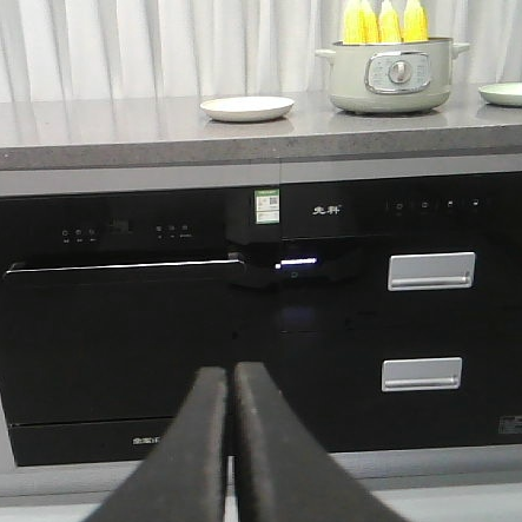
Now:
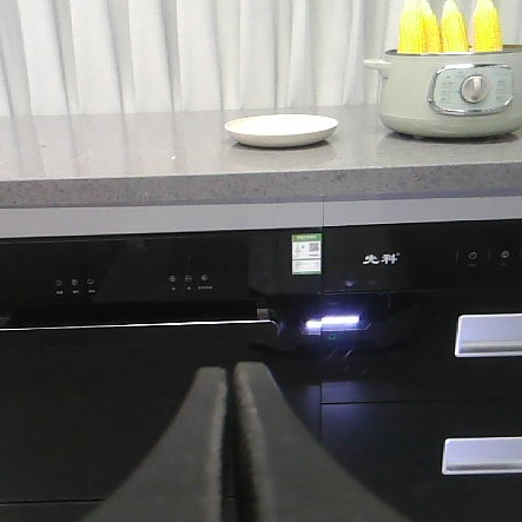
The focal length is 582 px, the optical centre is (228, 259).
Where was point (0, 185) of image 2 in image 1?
[18, 151]
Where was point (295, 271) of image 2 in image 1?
[258, 221]
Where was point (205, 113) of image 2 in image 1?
[185, 98]
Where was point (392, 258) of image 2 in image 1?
[336, 209]
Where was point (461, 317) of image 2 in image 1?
[392, 257]
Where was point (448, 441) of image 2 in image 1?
[385, 362]
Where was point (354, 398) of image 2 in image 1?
[309, 328]
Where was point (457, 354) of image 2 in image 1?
[390, 288]
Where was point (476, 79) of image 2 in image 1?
[400, 64]
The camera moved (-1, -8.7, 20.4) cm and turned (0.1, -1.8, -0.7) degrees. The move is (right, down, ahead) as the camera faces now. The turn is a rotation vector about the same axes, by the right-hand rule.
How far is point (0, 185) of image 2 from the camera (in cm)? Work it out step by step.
In image 1: (18, 151)
Lens distortion: small
With the camera's turn undone = (18, 151) rotated by (-0.1, 1.8, 0.7) degrees = (40, 151)
Disparity in x = 40 - 0 = 40 px
Pixels from centre = 40 - 228 = -188 px
Depth = (focal length · move right - pixels from centre · move ahead) / disparity = (582 · (-1) - (-188) · 20.4) / 40 = (-582 - (-3835.2)) / 40 = 3253.2 / 40 = 81.3 cm
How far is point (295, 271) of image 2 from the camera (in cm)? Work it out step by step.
In image 1: (258, 221)
Lens distortion: small
With the camera's turn undone = (258, 221) rotated by (-0.1, 1.8, 0.7) degrees = (277, 222)
Disparity in y = 222 - 271 = -49 px
Pixels from centre = 222 - 259 = -37 px
Depth = (focal length · move down - pixels from centre · move ahead) / disparity = (582 · (-8.7) - (-37) · 20.4) / (-49) = (-5063.4 - (-754.8)) / (-49) = -4308.6 / (-49) = 87.9 cm
